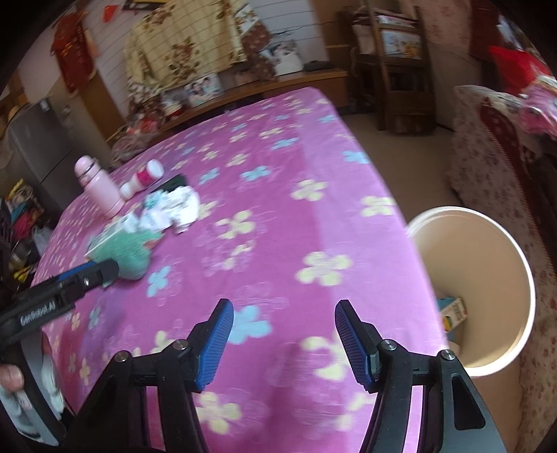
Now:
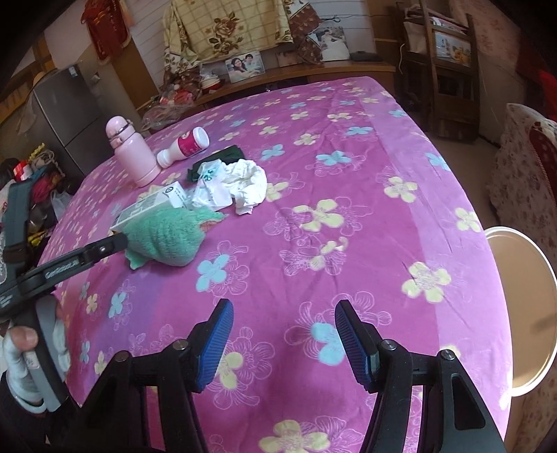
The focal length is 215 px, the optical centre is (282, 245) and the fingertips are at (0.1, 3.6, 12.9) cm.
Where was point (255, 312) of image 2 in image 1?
[184, 307]
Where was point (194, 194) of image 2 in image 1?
[141, 221]
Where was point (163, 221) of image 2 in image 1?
[118, 244]
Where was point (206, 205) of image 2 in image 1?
[149, 228]
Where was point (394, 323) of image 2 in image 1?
[291, 307]
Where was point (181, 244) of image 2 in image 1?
[132, 260]
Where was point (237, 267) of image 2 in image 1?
[174, 275]
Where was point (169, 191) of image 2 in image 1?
[125, 220]
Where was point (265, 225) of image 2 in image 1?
[195, 239]
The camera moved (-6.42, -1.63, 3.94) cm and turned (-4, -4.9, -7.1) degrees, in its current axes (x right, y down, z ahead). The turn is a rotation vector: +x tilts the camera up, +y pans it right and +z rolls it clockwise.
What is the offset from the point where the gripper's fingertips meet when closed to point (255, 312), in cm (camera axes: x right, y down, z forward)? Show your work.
Same point in image 1: (184, 307)
Lens distortion: too large to triangulate
Estimated depth ≈ 16.1 cm
Right of the camera ≈ -2.1 cm
Down from the camera ≈ 5.2 cm
Offset = (right, down, depth) − fingertips = (-2.1, 5.2, 16.1) − (0.1, 3.6, 12.9) = (-2.2, 1.6, 3.2) cm
Is that point where the fingertips would close? no
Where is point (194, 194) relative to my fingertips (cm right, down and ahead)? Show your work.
Same point in image 1: (141, 221)
Lens distortion: too large to triangulate
Estimated depth ≈ 19.5 cm
Right of the camera ≈ -8.7 cm
Down from the camera ≈ -5.1 cm
Offset = (right, down, depth) − fingertips = (-8.7, -5.1, 19.5) − (0.1, 3.6, 12.9) = (-8.8, -8.7, 6.6) cm
Is that point where the fingertips would close? no
